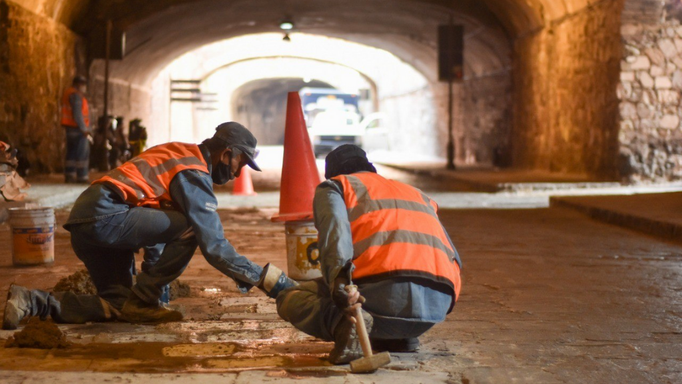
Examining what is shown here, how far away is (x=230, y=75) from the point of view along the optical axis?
4159 centimetres

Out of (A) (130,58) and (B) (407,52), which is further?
(B) (407,52)

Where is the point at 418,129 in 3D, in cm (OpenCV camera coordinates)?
(281, -228, 3042)

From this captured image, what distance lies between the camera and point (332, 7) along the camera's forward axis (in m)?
21.4

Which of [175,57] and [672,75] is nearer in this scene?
[672,75]

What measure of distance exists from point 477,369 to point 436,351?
1.04 feet

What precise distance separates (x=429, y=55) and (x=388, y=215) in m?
22.4

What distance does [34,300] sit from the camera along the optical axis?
13.7 ft

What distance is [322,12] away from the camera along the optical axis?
875 inches

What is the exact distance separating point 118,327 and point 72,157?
30.6 feet

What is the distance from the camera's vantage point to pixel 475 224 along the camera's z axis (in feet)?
30.3

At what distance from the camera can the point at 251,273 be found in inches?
155

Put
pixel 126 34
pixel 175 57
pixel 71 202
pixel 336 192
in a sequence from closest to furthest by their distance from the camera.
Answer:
1. pixel 336 192
2. pixel 71 202
3. pixel 126 34
4. pixel 175 57

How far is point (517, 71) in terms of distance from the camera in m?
19.1

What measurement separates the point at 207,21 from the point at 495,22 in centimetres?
765

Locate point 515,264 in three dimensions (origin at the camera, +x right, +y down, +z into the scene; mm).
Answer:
(1366, 565, 6559)

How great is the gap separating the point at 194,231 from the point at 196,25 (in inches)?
754

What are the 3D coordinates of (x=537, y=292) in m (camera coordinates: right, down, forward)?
(1.26, 0.64, 5.39)

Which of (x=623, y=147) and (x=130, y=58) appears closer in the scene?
(x=623, y=147)

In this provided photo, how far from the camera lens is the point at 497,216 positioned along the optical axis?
33.0 feet

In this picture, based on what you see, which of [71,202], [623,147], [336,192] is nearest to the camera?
[336,192]

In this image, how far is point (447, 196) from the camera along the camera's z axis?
13.0 meters

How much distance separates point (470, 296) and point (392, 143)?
31086 mm
